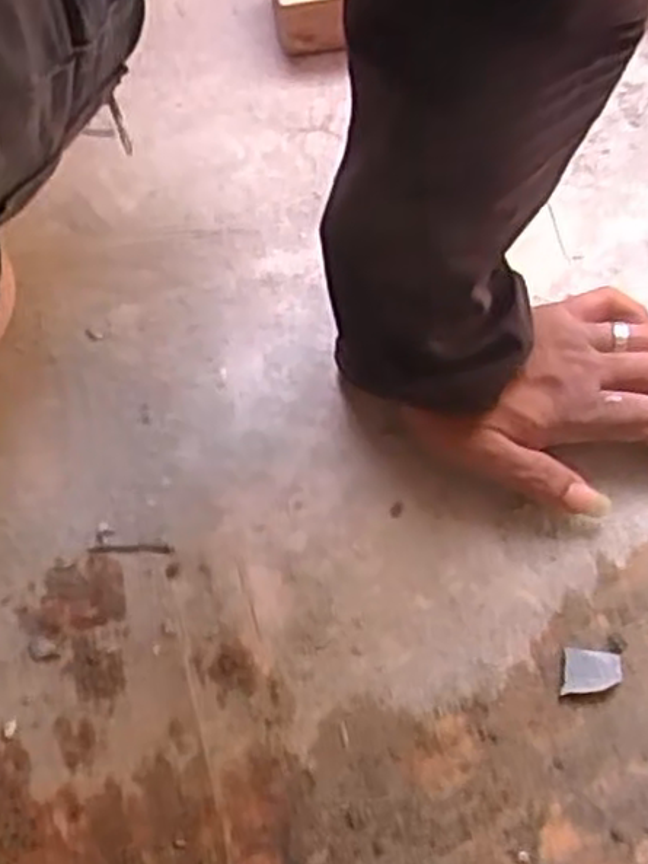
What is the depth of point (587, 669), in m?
0.446
